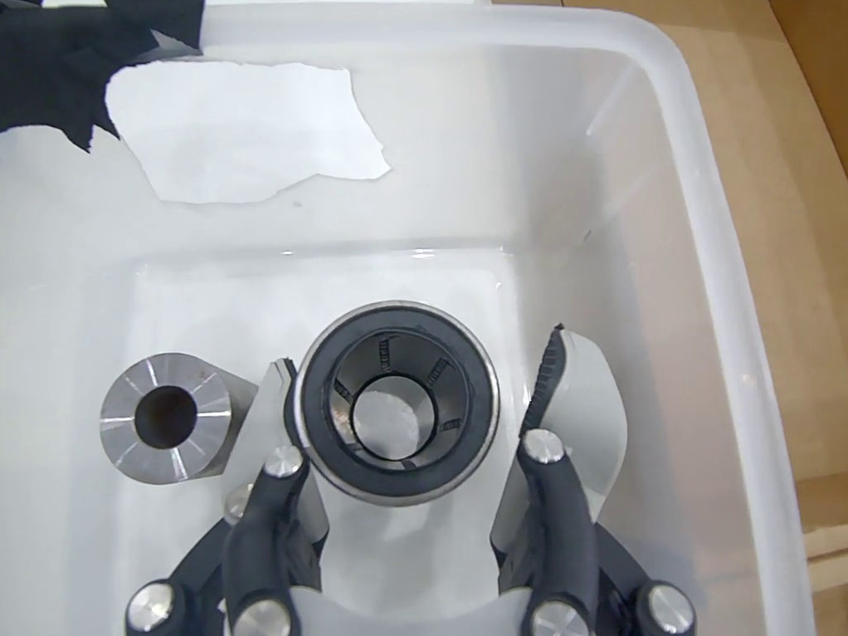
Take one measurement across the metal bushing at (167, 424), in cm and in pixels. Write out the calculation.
Actual span ≈ 3.7 cm
Endpoints: (143, 481), (196, 358)
Apparent span = √((196 − 143)² + (481 − 358)²) = 134 px
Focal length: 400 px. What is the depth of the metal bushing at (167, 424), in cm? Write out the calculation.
Depth = focal length × actual span / apparent span = 400 × 3.7 / 134 = 11.0 cm
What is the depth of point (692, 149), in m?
0.089
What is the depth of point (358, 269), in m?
0.180
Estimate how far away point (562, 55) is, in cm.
9.8
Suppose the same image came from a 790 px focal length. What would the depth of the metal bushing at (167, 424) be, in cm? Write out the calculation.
Depth = focal length × actual span / apparent span = 790 × 3.7 / 134 = 21.8 cm
